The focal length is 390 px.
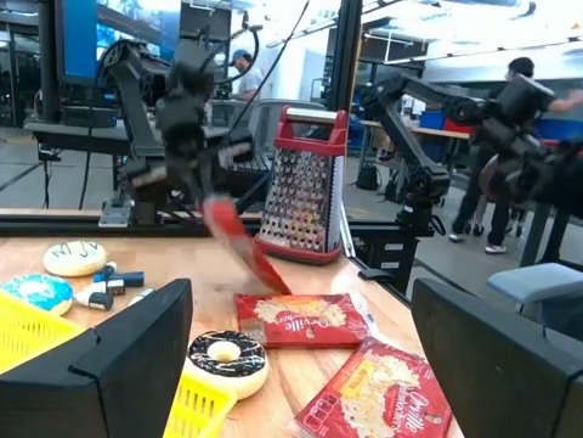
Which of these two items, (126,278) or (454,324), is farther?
(126,278)

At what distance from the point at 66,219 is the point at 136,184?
27.3cm

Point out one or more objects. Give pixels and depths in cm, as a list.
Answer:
- packet (239,236): 48.9 cm

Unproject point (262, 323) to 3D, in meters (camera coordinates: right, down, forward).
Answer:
(-0.033, 0.118, 0.443)

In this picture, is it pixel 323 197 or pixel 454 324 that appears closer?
pixel 454 324

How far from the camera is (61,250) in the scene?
542 millimetres

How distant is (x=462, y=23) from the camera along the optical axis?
4801 millimetres

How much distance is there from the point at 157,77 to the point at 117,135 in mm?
578

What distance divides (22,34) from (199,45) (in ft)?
17.767

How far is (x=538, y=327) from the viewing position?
78mm

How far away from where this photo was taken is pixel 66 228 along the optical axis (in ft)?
2.171

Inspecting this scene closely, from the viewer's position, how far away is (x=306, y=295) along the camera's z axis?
0.519 metres

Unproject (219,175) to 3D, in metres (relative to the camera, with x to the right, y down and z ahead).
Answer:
(-0.098, -0.058, 0.524)

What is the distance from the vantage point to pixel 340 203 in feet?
2.258

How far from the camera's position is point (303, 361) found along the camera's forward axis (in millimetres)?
411

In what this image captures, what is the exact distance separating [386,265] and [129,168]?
23.35 inches

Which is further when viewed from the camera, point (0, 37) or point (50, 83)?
point (0, 37)

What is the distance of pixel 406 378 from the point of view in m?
0.384
